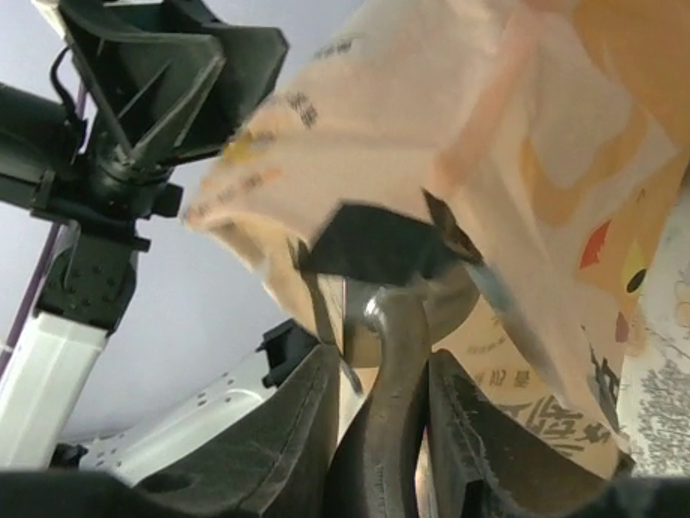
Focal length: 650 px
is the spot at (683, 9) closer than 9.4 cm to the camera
no

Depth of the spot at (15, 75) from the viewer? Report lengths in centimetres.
72.1 cm

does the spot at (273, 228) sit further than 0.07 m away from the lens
yes

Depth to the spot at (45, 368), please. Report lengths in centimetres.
48.3 cm

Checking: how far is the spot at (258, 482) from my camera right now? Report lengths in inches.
2.8 in

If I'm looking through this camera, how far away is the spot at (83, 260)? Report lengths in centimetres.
45.1 cm

